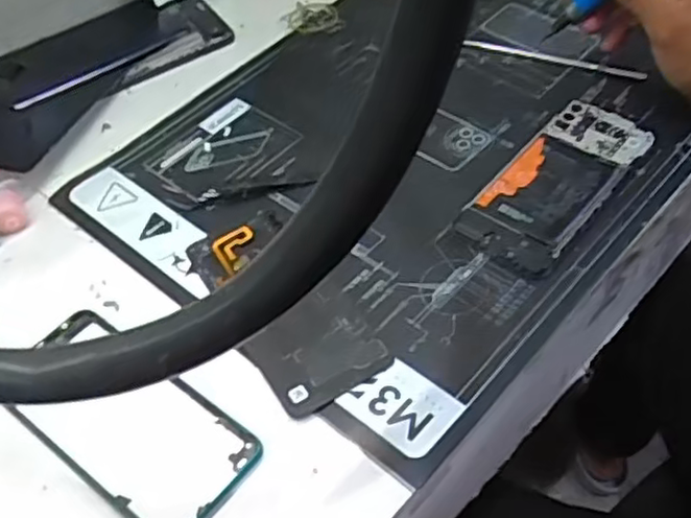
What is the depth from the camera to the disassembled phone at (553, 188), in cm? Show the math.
Edges: (615, 112), (494, 258)
Real size parallel to the image plane ≈ 12.7 cm
Size in pixels = sqrt((615 - 494)^2 + (258 - 112)^2) = 190 px
Focal length ≈ 730 px
Distance from the camera = focal length * real size / size in pixels = 730 * 12.7 / 190 = 48.8 cm
